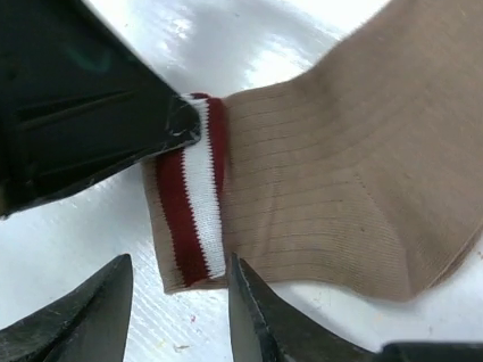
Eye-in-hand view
Someone directly behind the camera, looking where it looks, wants to face the tan-brown ribbed fabric sock at column 373, row 164. Should they turn right or left?

Right.

In the camera's view, should the gripper head left or right to get from the red-and-white cuff to the tan-brown ribbed fabric sock at column 373, row 164?

Right.

